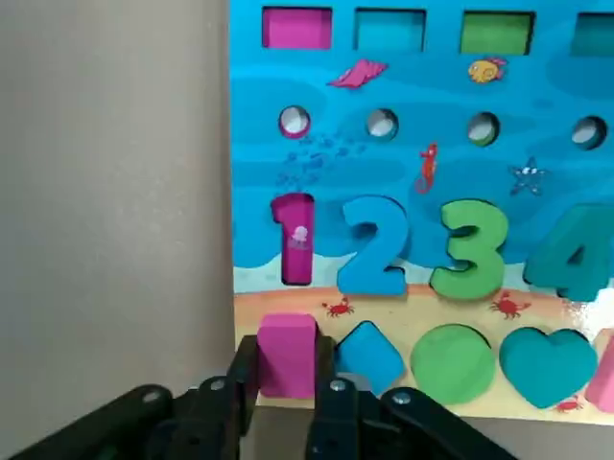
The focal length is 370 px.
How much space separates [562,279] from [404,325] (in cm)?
6.3

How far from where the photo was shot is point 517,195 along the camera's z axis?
13.9 centimetres

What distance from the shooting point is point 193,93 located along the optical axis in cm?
14.3

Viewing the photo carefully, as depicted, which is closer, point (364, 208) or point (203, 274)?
point (364, 208)

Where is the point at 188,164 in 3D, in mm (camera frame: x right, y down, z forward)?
(-49, -29, 150)

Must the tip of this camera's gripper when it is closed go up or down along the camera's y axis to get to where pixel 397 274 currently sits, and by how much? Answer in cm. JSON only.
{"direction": "up", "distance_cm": 3.5}

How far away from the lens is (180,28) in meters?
0.138

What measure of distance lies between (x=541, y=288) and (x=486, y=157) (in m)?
0.059

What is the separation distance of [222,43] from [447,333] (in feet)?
0.475

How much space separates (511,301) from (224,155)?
131 mm

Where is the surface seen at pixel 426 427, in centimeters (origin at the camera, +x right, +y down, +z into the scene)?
(2.8, 4.6, 8.9)

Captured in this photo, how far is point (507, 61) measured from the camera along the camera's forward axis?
0.128 meters

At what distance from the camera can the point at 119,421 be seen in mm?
92

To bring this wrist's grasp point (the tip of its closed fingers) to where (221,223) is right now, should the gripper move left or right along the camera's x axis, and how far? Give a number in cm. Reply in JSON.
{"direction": "left", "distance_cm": 2.8}

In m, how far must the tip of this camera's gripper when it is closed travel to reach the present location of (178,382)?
0.060

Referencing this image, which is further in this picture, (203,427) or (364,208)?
(364,208)

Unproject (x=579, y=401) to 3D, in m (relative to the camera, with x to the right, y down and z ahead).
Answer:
(0.118, 0.072, 0.160)

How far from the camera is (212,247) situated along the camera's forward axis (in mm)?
159

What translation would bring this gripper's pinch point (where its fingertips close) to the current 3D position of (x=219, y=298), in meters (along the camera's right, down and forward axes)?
(-0.031, -0.023, 0.008)

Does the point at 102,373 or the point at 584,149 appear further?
the point at 102,373

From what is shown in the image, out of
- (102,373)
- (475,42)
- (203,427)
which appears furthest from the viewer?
(102,373)

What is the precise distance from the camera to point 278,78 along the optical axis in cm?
13.3

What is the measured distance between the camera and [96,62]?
142 mm

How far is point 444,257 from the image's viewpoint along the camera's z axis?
0.479ft

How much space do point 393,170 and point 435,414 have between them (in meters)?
0.083

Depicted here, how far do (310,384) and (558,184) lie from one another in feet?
0.399

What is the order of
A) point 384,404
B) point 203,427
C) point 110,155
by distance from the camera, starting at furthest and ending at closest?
point 110,155 > point 384,404 > point 203,427
